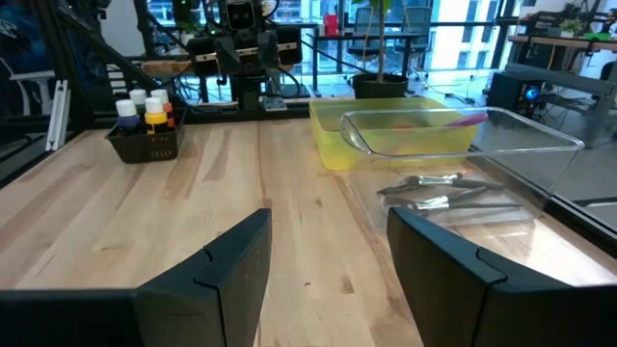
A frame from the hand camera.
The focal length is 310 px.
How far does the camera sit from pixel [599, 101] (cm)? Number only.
274.8
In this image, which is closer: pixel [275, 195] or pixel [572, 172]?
pixel [275, 195]
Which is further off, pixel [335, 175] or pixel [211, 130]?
pixel [211, 130]
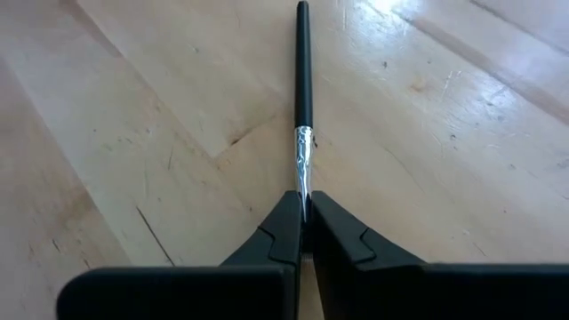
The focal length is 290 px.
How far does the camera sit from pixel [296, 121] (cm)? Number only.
11.1
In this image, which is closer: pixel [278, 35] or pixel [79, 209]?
pixel [79, 209]
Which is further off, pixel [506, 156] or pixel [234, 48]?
pixel [234, 48]
